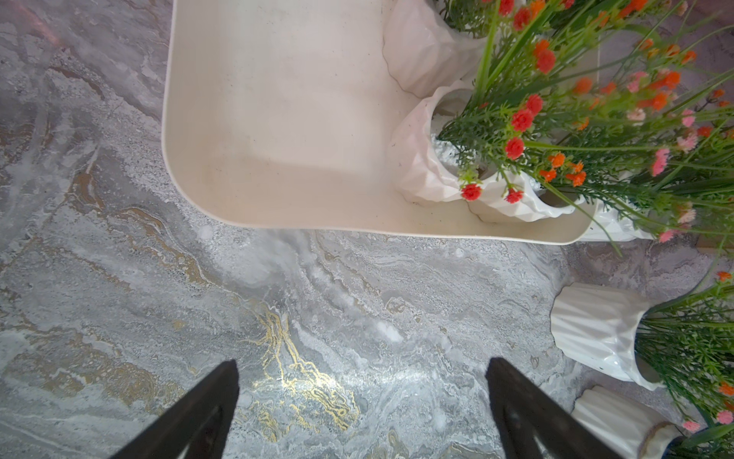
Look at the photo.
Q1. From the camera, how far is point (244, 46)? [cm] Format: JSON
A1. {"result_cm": 23.4}

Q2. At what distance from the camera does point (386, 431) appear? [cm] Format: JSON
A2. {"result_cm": 26.4}

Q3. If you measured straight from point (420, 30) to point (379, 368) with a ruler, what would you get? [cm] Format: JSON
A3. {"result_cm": 29.5}

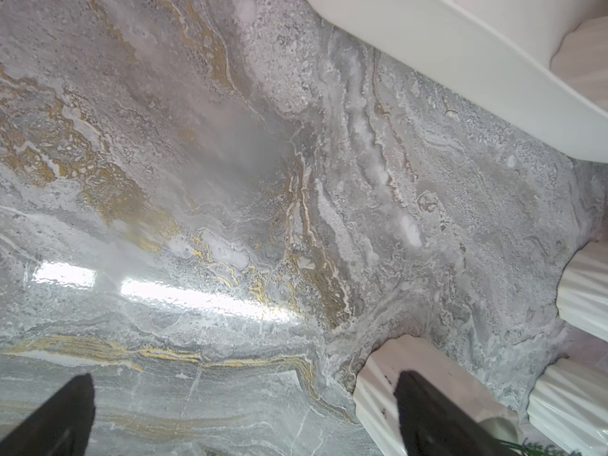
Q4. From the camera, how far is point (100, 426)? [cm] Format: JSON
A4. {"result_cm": 19.2}

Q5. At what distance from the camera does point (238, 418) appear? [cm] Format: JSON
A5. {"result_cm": 24.2}

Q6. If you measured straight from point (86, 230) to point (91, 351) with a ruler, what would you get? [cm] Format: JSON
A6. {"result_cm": 7.4}

